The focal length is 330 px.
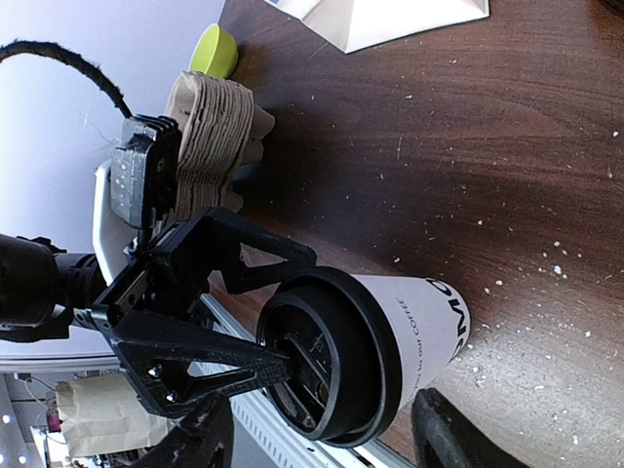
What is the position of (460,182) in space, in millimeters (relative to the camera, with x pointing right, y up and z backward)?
(100, 34, -214)

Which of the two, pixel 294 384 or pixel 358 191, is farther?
pixel 358 191

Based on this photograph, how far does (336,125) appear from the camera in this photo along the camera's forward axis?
0.306m

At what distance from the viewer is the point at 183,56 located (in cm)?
60.4

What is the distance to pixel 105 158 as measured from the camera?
56.5 cm

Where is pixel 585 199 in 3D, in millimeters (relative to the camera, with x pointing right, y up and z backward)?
(159, 19, -150)

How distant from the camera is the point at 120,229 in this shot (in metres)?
0.159

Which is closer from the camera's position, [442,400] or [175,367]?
[442,400]

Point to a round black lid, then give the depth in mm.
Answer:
(331, 367), 131 mm

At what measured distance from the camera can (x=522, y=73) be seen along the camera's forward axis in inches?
6.98

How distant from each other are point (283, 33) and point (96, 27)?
1.378ft

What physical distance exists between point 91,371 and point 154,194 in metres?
0.822

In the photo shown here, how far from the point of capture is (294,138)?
351 mm

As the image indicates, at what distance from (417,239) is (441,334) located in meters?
0.087

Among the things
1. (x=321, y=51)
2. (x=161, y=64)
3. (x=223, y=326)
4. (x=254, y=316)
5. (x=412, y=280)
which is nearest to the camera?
(x=412, y=280)

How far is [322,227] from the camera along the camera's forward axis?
0.313 m

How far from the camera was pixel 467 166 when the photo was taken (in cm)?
21.1

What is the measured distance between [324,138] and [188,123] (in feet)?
0.444
